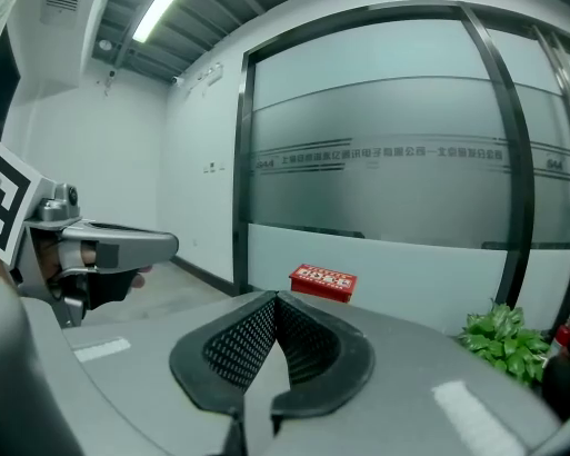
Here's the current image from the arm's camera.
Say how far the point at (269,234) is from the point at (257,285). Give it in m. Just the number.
0.53

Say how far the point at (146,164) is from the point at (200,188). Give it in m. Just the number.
1.61

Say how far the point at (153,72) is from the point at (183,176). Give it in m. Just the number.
2.32

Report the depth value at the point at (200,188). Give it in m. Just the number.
1.74

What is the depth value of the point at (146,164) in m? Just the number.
2.19

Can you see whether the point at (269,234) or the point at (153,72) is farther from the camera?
point at (153,72)

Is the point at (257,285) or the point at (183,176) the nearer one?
point at (257,285)

